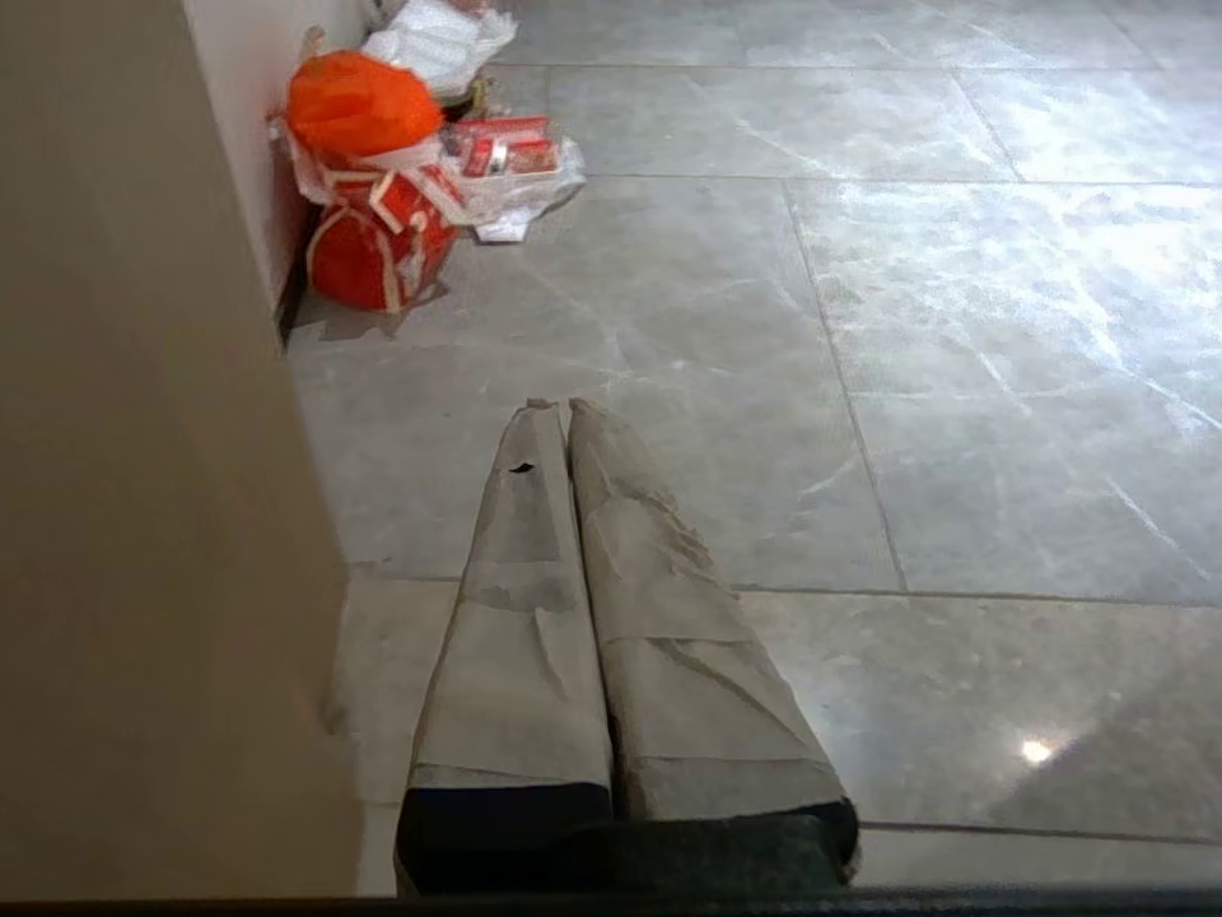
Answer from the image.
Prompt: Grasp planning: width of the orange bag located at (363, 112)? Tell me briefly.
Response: The orange bag located at (363, 112): about 176 mm.

